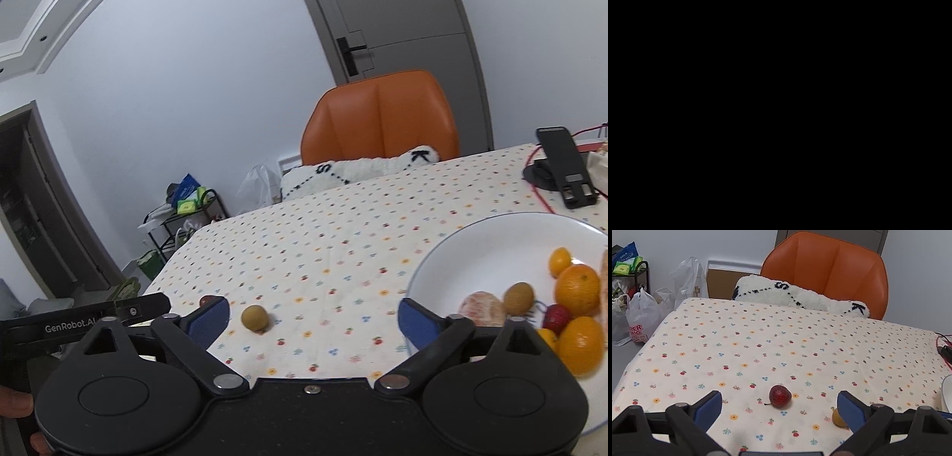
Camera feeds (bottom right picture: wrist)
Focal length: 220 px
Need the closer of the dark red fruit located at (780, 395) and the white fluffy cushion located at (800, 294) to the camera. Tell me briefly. The nearer one is the dark red fruit.
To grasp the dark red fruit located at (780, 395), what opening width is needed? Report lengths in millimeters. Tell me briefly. I'd put it at 26 mm.
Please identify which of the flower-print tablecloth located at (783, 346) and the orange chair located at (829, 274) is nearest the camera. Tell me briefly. I'd say the flower-print tablecloth.
